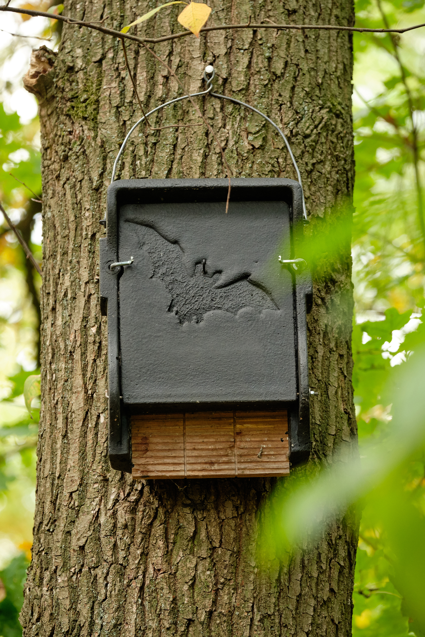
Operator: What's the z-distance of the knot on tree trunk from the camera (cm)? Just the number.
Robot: 105.3
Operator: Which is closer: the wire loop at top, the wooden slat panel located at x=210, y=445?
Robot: wooden slat panel
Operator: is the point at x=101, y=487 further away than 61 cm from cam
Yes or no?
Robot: Yes
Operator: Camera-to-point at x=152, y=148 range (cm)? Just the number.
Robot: 98.9
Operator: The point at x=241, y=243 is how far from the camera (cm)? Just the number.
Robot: 88.0
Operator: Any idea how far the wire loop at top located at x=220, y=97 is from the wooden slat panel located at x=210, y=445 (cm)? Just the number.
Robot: 47.8
